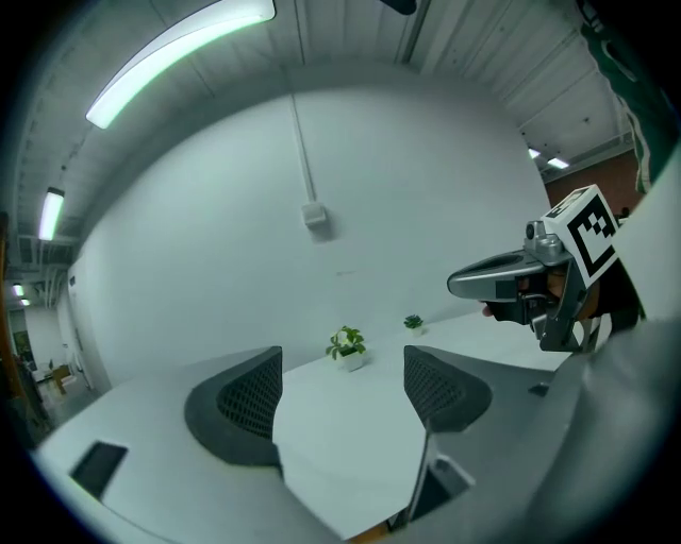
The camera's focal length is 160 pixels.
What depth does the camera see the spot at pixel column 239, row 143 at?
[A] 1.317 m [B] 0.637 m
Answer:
[B] 0.637 m
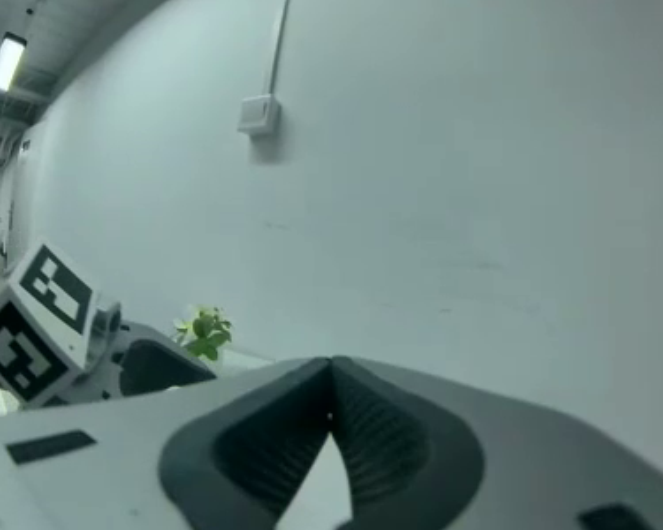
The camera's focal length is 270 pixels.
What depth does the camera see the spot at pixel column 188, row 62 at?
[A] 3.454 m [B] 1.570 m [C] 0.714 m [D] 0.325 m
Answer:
[C] 0.714 m
